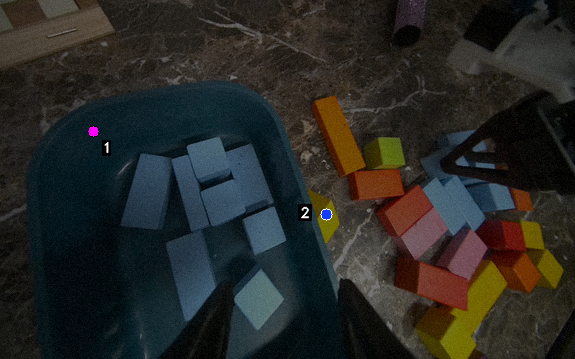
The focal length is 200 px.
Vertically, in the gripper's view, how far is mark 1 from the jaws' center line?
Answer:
up 48 mm
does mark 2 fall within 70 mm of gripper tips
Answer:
no
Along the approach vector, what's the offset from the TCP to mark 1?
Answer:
80 mm
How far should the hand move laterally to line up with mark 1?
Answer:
left 136 mm
